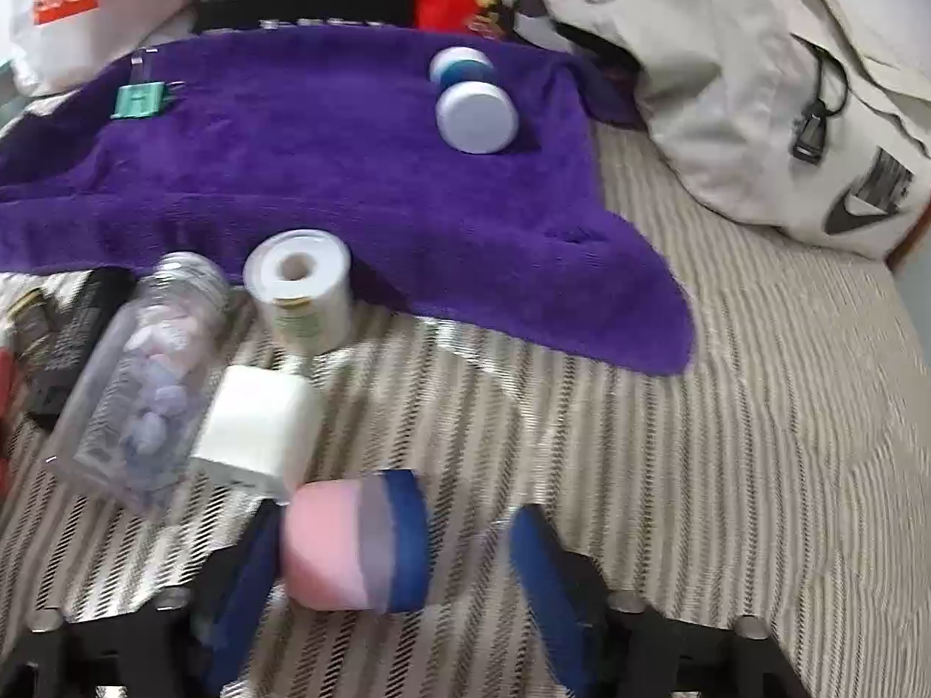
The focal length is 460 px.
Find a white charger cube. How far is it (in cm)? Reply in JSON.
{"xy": [262, 426], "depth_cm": 10.8}
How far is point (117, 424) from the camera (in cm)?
10.1
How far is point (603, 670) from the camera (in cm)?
6.0
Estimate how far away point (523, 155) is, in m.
0.202
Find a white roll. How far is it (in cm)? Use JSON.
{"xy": [299, 276], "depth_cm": 13.1}
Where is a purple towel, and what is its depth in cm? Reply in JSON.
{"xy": [286, 129], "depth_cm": 21.0}
